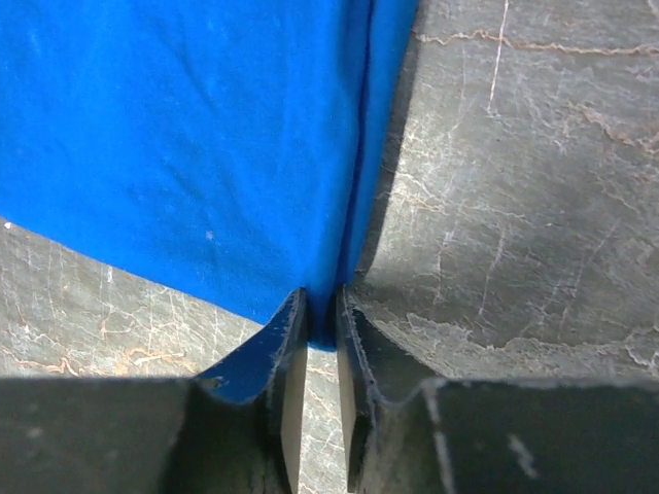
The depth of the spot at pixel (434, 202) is 0.134m.
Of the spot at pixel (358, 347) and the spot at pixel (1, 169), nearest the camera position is the spot at pixel (358, 347).
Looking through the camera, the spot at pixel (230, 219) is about 0.159m away.
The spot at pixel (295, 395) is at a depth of 0.099m.
